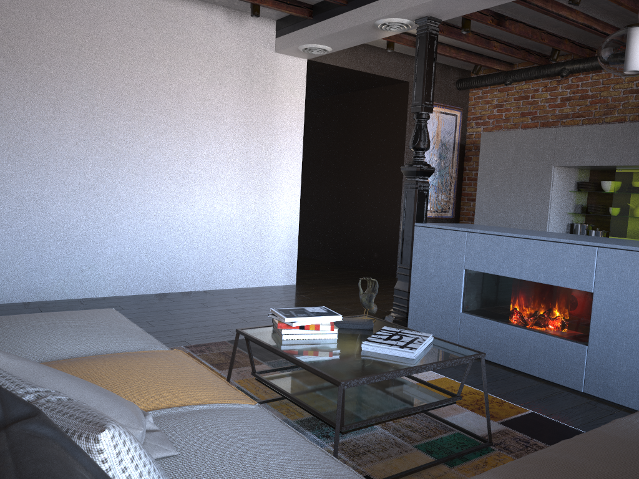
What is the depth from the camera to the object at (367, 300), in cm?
275.2
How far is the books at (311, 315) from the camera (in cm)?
244.4
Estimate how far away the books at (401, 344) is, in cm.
233.5
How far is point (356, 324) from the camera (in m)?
2.622
